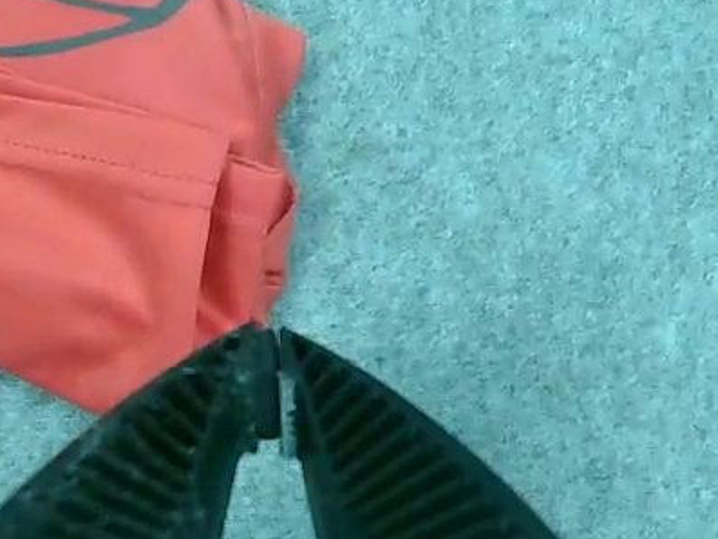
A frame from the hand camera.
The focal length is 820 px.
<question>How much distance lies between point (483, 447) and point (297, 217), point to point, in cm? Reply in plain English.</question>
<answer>The Euclidean distance from point (483, 447) to point (297, 217) measures 10.9 cm.</answer>
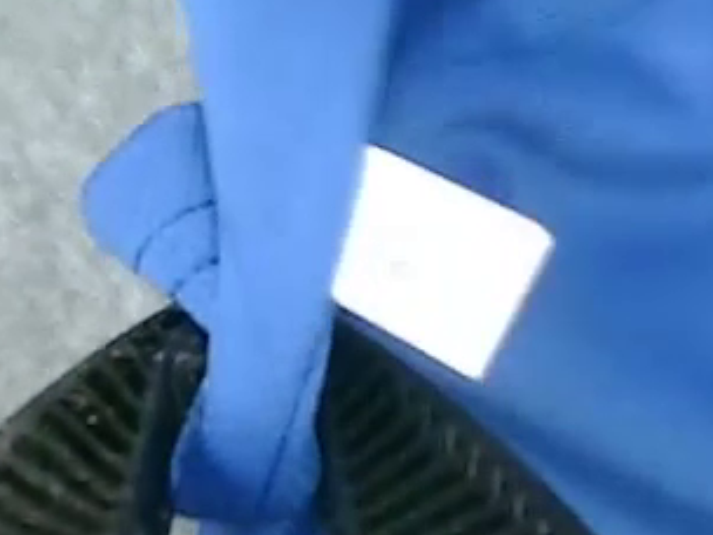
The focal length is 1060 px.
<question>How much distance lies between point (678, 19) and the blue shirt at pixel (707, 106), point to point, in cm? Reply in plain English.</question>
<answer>The Euclidean distance from point (678, 19) to the blue shirt at pixel (707, 106) measures 1.5 cm.</answer>
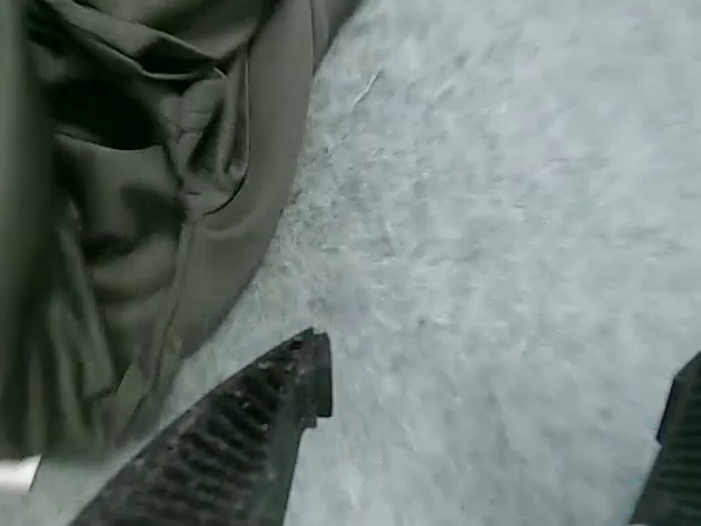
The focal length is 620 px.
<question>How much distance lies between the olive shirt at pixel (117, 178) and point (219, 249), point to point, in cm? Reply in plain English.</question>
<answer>The Euclidean distance from the olive shirt at pixel (117, 178) to point (219, 249) measures 4.6 cm.</answer>
